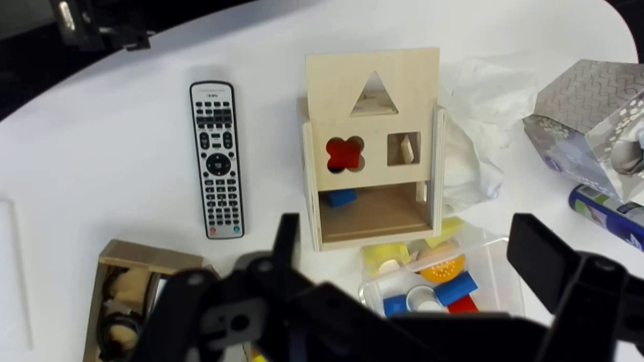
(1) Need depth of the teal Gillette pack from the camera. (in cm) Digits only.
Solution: can't see any teal Gillette pack
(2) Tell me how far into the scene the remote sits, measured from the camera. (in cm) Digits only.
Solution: 48.5
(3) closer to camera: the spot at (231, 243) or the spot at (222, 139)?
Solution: spot at (222, 139)
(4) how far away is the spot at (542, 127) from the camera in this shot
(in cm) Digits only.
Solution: 48.2
